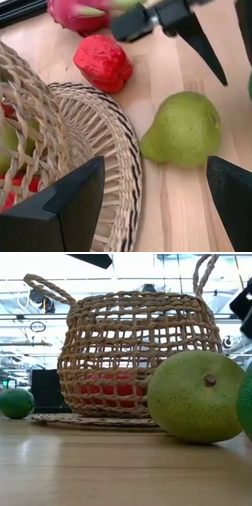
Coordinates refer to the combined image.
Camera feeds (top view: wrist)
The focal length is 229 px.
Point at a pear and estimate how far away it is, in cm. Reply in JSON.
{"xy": [181, 130], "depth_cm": 21.8}
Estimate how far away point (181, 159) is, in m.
0.229
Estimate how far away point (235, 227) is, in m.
0.082
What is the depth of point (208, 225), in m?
0.237
